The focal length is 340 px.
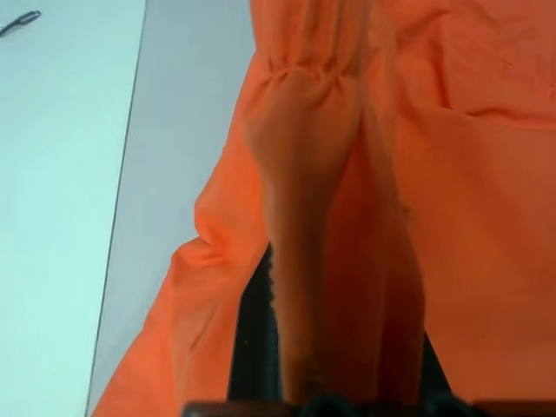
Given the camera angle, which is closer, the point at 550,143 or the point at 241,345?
the point at 241,345

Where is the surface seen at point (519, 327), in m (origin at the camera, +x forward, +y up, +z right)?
(0.140, -0.050, 0.101)

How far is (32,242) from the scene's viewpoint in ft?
0.96

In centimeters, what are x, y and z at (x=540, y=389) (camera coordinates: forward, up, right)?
(13.1, -7.1, 10.3)

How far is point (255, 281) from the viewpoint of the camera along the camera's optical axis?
86mm

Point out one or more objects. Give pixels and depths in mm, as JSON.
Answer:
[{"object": "fabric", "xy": [452, 218], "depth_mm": 162}]

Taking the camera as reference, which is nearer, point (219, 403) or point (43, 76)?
point (219, 403)

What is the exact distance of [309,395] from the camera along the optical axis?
0.07 m

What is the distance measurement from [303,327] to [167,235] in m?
0.20

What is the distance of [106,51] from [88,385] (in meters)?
0.32

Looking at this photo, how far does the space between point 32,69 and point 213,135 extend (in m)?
0.27

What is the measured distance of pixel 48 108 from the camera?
35.5 centimetres

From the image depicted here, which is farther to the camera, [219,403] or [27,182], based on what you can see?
[27,182]

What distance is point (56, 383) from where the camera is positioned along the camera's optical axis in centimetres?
23.8

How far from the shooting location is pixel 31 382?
0.24 m

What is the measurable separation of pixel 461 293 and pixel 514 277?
23 mm

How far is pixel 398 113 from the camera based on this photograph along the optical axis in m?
0.19

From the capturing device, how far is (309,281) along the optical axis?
8.4cm
